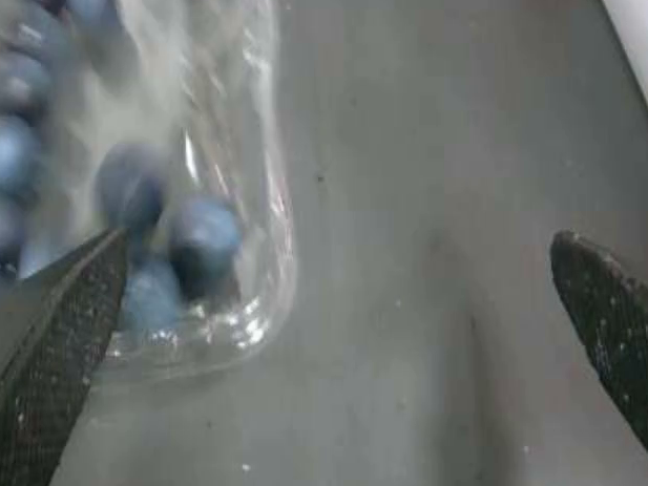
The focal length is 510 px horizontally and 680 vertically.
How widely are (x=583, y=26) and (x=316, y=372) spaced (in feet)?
0.59

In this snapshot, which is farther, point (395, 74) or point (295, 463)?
point (395, 74)

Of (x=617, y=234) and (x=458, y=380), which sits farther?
(x=617, y=234)

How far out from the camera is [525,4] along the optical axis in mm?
235

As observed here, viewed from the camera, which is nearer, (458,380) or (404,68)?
(458,380)

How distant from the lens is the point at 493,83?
0.670ft

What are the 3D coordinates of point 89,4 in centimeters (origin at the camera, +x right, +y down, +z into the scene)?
(-9.4, -7.2, 19.7)

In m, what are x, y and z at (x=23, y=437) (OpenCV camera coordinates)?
(-0.046, 0.022, 0.075)

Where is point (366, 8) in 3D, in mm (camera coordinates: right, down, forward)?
(18, -77, 222)

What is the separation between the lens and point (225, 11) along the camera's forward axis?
212 millimetres

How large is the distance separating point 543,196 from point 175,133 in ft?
0.42

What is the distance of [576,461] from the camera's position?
13.2 cm

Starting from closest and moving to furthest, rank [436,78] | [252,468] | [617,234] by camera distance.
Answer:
1. [252,468]
2. [617,234]
3. [436,78]

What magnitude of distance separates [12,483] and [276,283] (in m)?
0.09

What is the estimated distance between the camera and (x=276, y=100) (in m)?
0.19

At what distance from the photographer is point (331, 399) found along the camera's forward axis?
0.13 metres

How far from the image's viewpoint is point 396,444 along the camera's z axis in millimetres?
130

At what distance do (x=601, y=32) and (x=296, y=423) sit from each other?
193mm

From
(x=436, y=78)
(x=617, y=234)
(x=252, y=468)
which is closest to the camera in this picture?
(x=252, y=468)

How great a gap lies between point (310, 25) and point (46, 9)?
4.22 inches

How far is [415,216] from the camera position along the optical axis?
0.545 feet

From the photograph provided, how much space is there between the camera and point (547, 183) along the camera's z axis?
0.587ft

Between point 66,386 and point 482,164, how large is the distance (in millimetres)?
143
